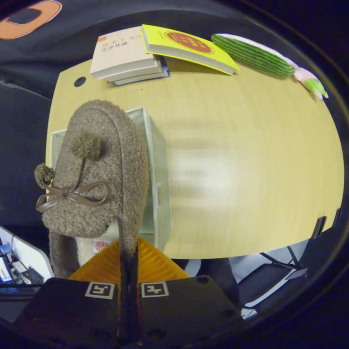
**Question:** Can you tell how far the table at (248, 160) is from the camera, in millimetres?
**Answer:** 355

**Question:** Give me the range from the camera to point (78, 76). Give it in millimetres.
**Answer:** 427

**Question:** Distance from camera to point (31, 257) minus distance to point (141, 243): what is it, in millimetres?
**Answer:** 282

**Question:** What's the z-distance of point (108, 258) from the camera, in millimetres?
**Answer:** 94

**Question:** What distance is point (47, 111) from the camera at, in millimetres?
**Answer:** 648

